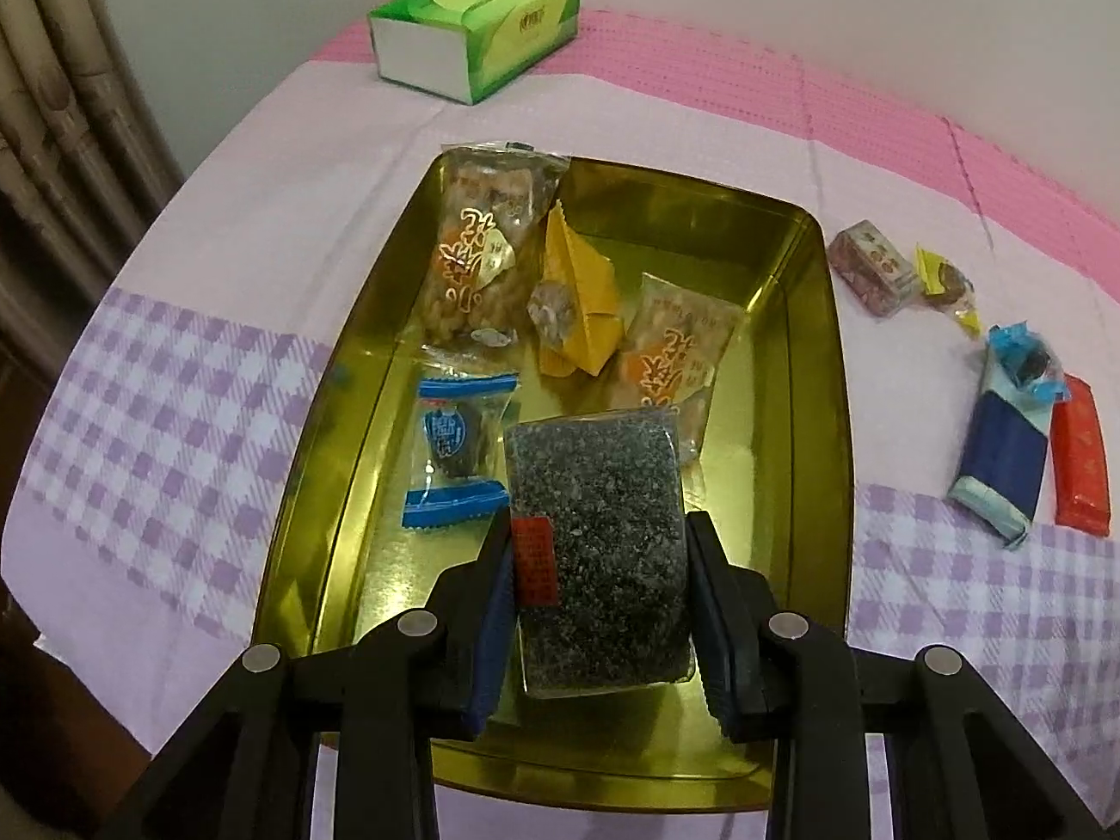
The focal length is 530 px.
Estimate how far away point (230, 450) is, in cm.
18.9
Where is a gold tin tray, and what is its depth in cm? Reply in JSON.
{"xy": [814, 406], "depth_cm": 19.6}
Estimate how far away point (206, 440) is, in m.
0.19
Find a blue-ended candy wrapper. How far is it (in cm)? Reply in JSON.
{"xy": [455, 440], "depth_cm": 18.2}
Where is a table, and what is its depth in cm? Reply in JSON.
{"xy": [194, 285], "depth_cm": 22.6}
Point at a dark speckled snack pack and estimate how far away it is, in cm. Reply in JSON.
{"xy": [598, 542], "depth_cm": 10.1}
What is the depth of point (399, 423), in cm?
20.1
